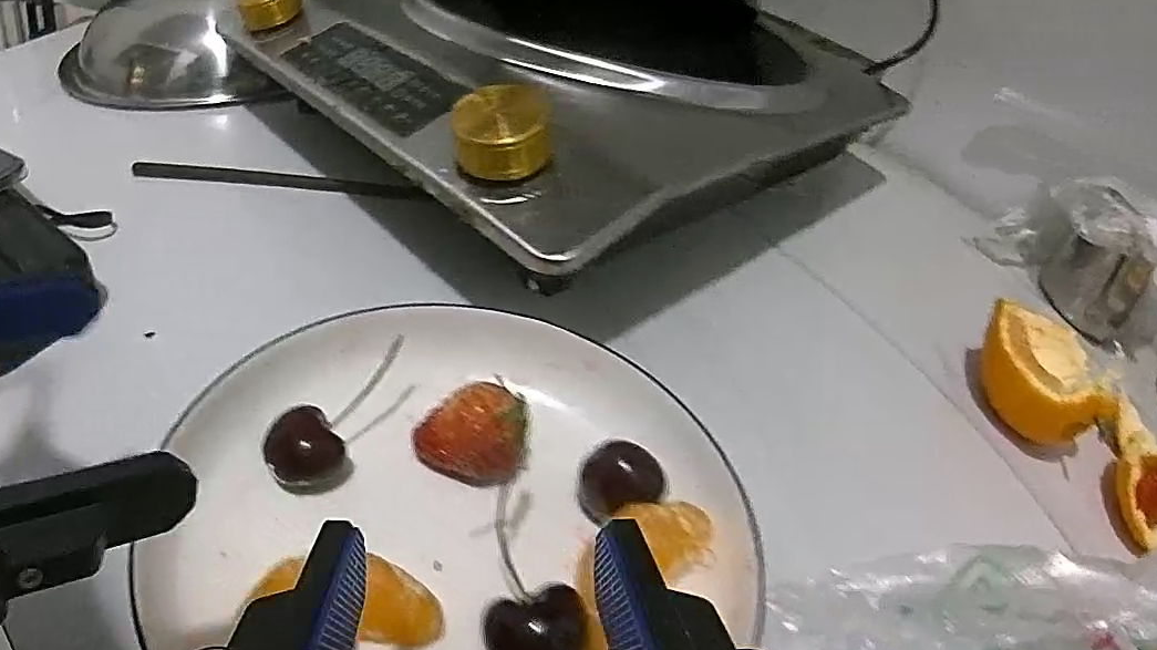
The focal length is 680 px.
[INFO] the red strawberry @ (473, 440) grip opening (mm): 36
[INFO] the red strawberry @ (473, 440) depth from viewpoint (mm): 213
